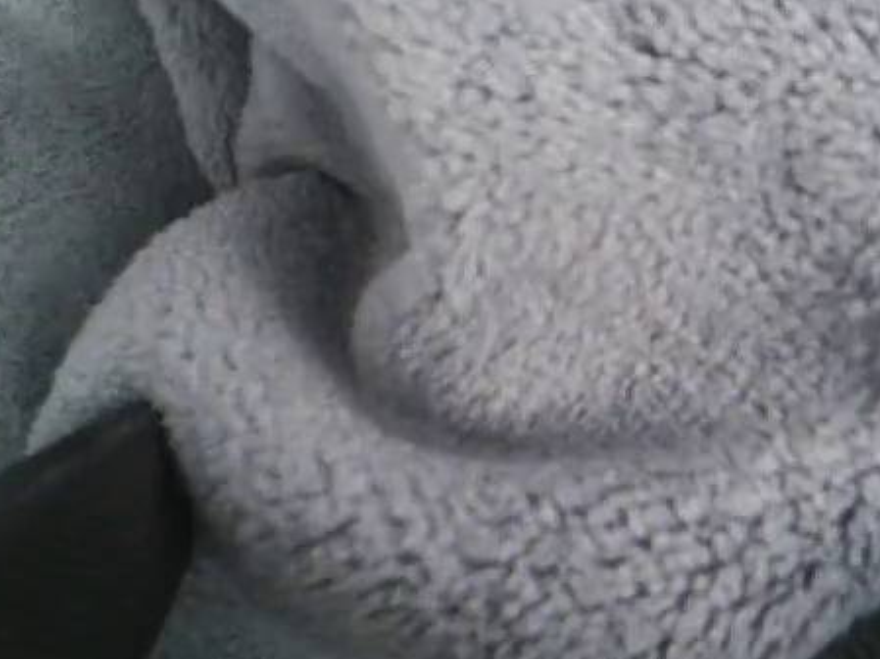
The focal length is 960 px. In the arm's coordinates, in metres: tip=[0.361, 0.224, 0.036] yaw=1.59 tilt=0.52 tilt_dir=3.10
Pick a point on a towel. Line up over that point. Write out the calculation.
Towel: at (596, 232)
Spot straight below the gripper: (583, 528)
Offset right in the image ≈ -0.002 m
Offset up in the image ≈ 0.030 m
Image right, in the arm's axes = (cos(yaw), sin(yaw)) = (cos(1.59), sin(1.59)) = (-0.019, 1.000)
Image up, in the arm's axes = (-sin(yaw), cos(yaw)) = (-1.000, -0.019)
Move = offset right · image right + offset up · image up = -0.002 · (-0.019, 1.000) + 0.030 · (-1.000, -0.019) = (-0.030, -0.003) m
Goal = tip + move = (0.361, 0.224) + (-0.030, -0.003) = (0.331, 0.221) m
Length of the move = √((-0.030)² + (-0.003)²) = 0.030 m
Lined up before the move (within 0.02 m)? 0.030 ≥ 0.02, so no
